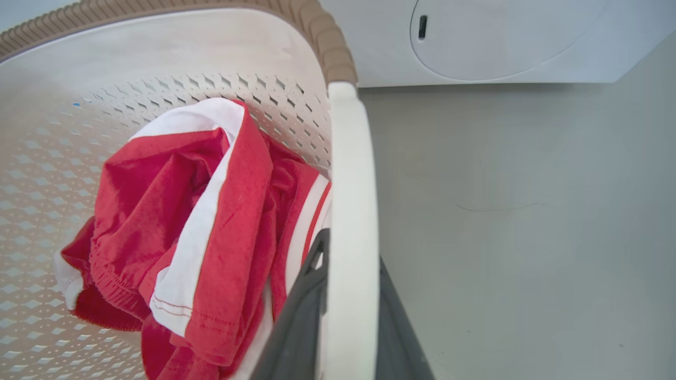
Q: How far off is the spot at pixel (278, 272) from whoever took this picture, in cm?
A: ~17.6 centimetres
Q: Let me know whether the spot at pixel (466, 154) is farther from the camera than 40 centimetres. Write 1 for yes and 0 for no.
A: 0
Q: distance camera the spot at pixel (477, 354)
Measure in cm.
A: ~18.5 centimetres
